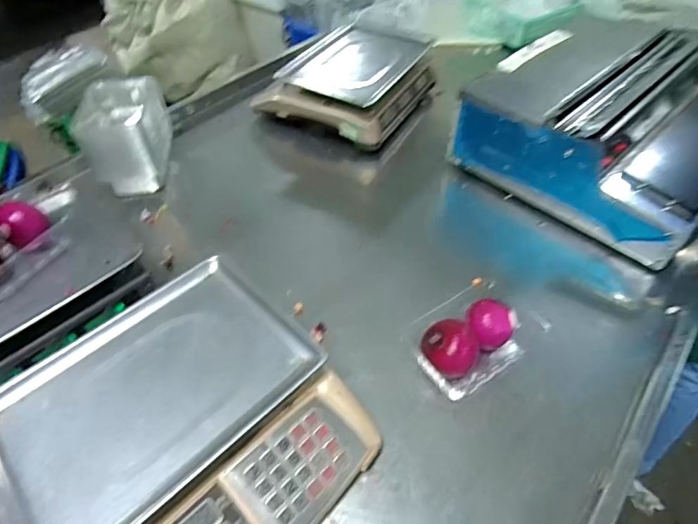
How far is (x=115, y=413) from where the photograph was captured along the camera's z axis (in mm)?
496

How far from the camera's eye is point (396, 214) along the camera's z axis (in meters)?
0.863

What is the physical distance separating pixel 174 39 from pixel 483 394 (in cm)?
176.0

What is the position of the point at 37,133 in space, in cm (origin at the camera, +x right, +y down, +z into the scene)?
(-132.7, -54.7, 190.3)

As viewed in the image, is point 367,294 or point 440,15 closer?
point 367,294

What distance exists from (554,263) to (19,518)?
0.806 m

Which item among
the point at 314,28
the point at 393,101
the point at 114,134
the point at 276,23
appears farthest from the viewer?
the point at 276,23

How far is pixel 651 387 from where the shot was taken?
566 millimetres

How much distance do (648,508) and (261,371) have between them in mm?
1211

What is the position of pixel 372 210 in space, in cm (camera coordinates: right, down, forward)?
(4.7, -10.4, 89.4)

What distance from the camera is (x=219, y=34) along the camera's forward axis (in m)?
1.875

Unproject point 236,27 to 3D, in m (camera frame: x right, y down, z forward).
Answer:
(-0.484, -1.011, 1.924)

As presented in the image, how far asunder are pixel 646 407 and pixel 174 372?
1.902 ft

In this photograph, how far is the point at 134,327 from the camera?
0.571 metres

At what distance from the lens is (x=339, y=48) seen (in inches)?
40.07

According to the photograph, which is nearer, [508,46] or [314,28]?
[508,46]

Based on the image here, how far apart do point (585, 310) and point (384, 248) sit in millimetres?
327

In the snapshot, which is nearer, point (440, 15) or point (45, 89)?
point (440, 15)

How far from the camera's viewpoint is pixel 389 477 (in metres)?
0.542

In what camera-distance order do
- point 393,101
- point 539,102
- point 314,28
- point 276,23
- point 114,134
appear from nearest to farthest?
point 539,102 → point 114,134 → point 393,101 → point 314,28 → point 276,23

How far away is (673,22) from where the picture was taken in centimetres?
127.9

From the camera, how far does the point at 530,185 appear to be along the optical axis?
79.7 centimetres

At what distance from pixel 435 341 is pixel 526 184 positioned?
383 millimetres
